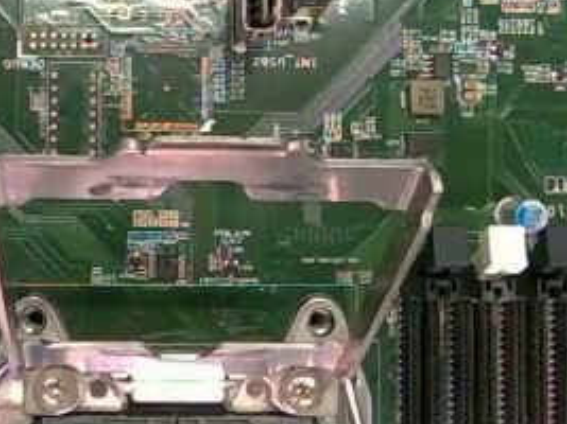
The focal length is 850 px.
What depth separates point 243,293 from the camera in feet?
0.547

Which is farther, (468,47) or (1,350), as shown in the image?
(468,47)

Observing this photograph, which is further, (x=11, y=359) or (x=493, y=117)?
(x=493, y=117)

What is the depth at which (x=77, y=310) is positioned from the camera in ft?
0.525

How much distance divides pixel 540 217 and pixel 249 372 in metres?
0.064

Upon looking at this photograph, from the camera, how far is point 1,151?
0.520 feet

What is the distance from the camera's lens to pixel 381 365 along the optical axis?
17.0cm

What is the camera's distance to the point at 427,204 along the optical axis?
0.566 ft

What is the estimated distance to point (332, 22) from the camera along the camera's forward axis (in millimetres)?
172

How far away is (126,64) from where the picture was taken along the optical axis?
16.4cm

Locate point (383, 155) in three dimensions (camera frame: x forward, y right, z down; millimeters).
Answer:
(175, 19, -11)

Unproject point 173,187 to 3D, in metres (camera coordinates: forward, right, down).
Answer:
(0.165, -0.022, -0.005)

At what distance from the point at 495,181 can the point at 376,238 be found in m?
0.027

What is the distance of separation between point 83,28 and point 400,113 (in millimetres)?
65

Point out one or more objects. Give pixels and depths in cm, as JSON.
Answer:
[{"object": "hold-down plate", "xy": [200, 183], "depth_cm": 17.0}, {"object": "motherboard", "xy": [508, 111], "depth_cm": 17.8}]

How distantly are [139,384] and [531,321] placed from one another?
76 mm

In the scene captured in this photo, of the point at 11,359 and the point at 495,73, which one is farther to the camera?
the point at 495,73

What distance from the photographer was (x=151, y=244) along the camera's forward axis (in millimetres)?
164
